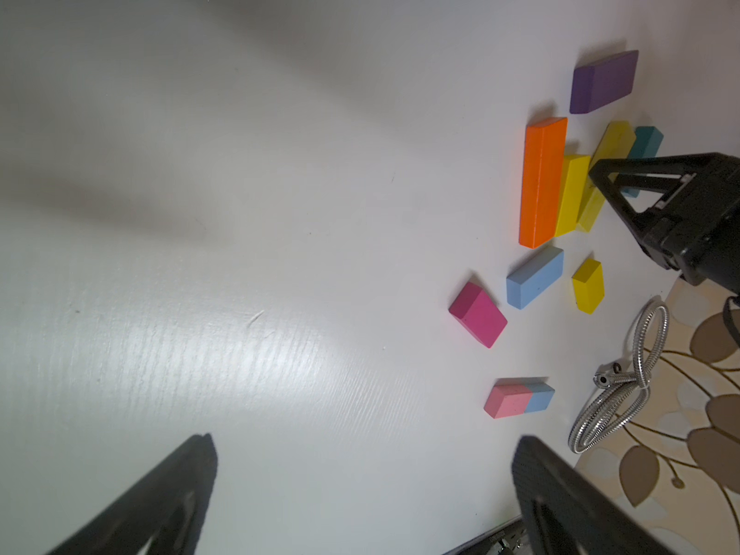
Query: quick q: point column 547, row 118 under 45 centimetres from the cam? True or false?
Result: true
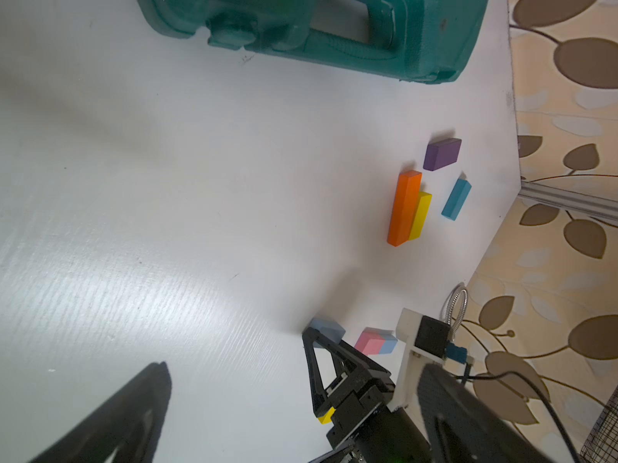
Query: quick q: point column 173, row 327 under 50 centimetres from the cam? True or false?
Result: true
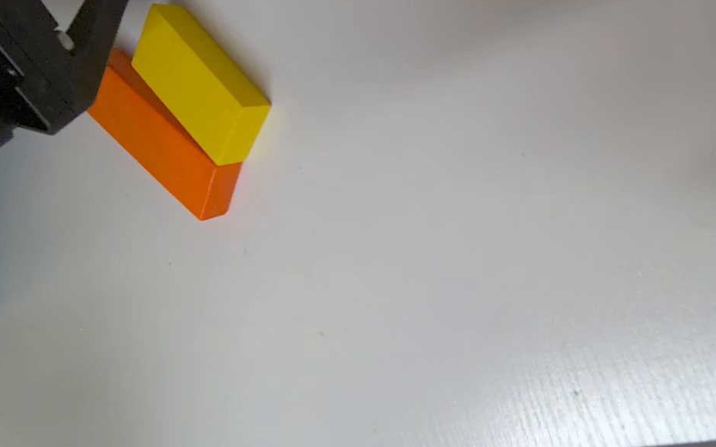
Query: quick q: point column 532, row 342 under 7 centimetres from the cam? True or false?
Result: false
